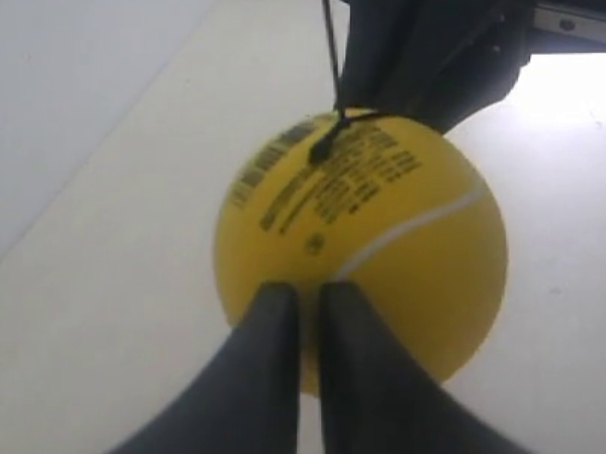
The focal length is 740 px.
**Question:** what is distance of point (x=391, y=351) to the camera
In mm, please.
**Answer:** 93 mm

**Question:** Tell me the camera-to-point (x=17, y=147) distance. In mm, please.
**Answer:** 501 mm

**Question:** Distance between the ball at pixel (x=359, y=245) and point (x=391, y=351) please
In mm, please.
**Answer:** 36 mm

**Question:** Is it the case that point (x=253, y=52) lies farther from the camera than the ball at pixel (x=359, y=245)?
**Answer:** yep

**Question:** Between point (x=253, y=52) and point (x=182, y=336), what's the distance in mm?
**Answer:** 348 mm

